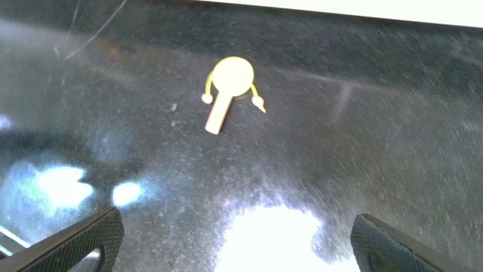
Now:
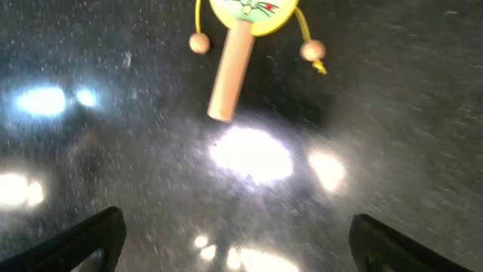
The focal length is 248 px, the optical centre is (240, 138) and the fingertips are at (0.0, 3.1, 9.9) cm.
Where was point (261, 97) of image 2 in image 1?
[235, 124]
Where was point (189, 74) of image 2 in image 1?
[201, 113]
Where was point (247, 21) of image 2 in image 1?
[228, 89]
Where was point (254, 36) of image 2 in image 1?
[233, 96]
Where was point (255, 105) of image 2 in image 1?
[232, 128]
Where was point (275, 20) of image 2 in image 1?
[241, 88]
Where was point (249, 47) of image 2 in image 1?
[229, 101]
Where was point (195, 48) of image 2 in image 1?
[205, 101]
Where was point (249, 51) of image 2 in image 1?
[229, 103]
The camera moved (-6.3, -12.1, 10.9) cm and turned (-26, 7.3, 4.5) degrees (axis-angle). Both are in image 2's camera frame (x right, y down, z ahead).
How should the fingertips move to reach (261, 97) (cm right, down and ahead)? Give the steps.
Match in image 1: (235, 124)
Lens distortion: small
Corrected for the turn = (235, 124) rotated by (26, -7.3, -4.5) degrees = (193, 0)
Shift in y = 0 − 97 = -97 px
Pixels from centre = 0 − 138 = -138 px
Depth = (focal length × move down − pixels from centre × move ahead) / shift = (248 × (-12.1) − (-138) × 10.9) / (-97) = (-3000.8 − (-1504.2)) / (-97) = -1496.6 / (-97) = 15.4 cm
Right of the camera = (x − centre x) × depth / focal length = (261 − 240) × 15.4 / 248 = 1.3 cm
Down from the camera = (y − centre y) × depth / focal length = (97 − 138) × 15.4 / 248 = -2.5 cm
Offset = (right, down, depth) − fingertips = (1.3, -2.5, 15.4) − (0.0, 3.1, 9.9) = (1.3, -5.6, 5.5) cm
Between the fingers? no
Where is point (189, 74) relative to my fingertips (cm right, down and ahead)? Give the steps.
Match in image 1: (201, 113)
Lens distortion: small
Corrected for the turn = (201, 113) rotated by (26, -7.3, -4.5) degrees = (150, -13)
Shift in y = -13 − 74 = -87 px
Pixels from centre = -13 − 138 = -151 px
Depth = (focal length × move down − pixels from centre × move ahead) / shift = (248 × (-12.1) − (-151) × 10.9) / (-87) = (-3000.8 − (-1645.9)) / (-87) = -1354.9 / (-87) = 15.6 cm
Right of the camera = (x − centre x) × depth / focal length = (189 − 240) × 15.6 / 248 = -3.2 cm
Down from the camera = (y − centre y) × depth / focal length = (74 − 138) × 15.6 / 248 = -4.0 cm
Offset = (right, down, depth) − fingertips = (-3.2, -4.0, 15.6) − (0.0, 3.1, 9.9) = (-3.2, -7.1, 5.7) cm
Between the fingers? no
